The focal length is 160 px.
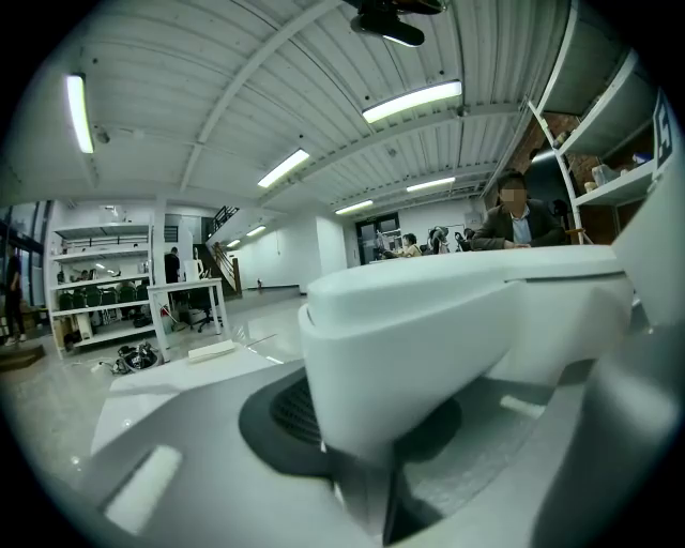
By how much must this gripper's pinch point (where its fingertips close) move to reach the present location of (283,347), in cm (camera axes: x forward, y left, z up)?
(140.8, 63.9, -67.6)

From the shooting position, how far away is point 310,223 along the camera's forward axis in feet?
15.069

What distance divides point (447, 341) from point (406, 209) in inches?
222.49

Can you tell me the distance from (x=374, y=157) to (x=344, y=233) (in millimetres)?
2807

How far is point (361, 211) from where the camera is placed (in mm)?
5090

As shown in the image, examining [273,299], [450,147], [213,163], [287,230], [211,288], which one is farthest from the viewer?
[287,230]

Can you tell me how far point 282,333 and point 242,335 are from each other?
0.562 m

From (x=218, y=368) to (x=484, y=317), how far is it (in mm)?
577

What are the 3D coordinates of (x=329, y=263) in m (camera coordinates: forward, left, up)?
(4.856, 0.478, 0.370)

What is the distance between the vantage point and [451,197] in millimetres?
4138

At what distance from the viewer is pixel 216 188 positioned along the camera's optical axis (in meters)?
2.876

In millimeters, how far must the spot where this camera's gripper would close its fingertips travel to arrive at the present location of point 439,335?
58

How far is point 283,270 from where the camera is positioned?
5293 mm

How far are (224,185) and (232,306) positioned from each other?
2802 millimetres

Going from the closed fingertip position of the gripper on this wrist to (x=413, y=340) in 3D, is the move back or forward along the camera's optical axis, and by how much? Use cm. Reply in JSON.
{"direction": "back", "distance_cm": 3.2}

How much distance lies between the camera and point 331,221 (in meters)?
5.029

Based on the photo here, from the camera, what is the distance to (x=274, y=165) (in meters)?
2.656

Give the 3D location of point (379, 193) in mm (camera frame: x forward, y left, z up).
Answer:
(4264, -980, 2364)

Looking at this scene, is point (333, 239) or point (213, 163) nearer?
point (213, 163)

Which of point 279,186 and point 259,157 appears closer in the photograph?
point 259,157

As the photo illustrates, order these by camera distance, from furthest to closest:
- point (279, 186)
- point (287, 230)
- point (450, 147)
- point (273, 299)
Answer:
point (287, 230) > point (273, 299) > point (279, 186) > point (450, 147)

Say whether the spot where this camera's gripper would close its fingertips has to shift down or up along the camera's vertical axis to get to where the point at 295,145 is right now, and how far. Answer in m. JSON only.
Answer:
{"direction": "up", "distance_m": 2.270}

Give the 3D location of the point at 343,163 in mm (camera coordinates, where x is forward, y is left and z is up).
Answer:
(2985, 40, 2363)

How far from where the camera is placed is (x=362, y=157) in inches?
111.82

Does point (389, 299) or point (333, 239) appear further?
point (333, 239)

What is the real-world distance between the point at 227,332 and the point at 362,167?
12.838ft

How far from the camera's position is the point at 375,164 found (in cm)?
310.1
